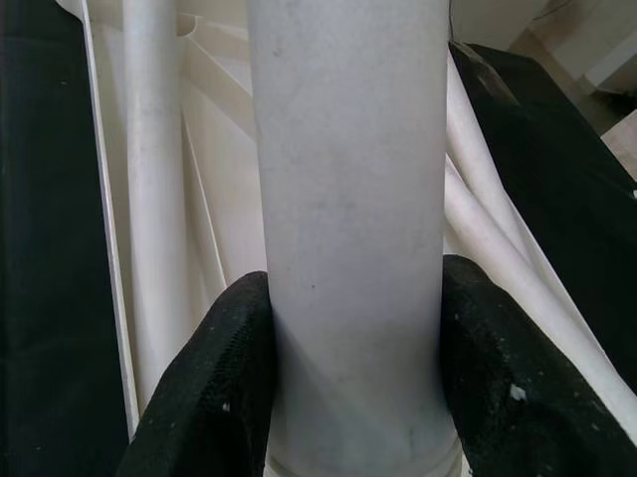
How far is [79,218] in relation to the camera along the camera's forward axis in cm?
22.8

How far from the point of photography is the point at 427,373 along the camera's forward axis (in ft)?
0.246

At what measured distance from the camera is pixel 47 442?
0.574 feet

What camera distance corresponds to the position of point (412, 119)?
0.215ft

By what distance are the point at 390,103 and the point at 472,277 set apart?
3.6 cm

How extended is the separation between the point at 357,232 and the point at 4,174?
24.3 cm

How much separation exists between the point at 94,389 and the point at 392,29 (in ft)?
0.668

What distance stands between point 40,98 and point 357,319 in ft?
0.925

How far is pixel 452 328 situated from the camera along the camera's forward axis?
73 millimetres

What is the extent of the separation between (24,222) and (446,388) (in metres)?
0.233

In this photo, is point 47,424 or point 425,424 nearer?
point 425,424

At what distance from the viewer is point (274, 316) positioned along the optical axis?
78 millimetres

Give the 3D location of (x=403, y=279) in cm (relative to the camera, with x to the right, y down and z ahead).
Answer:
(1.5, 0.8, 6.9)

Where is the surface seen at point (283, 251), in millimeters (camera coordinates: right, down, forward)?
(-6, 3, 73)

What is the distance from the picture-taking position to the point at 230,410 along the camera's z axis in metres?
0.059

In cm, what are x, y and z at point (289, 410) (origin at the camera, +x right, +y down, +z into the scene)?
(-0.6, 3.5, 7.8)

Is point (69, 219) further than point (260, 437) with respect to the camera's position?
Yes

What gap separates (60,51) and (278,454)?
1.031ft

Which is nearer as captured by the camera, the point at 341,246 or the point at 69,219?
the point at 341,246

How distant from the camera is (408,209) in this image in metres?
0.067

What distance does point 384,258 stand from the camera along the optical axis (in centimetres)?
6.7
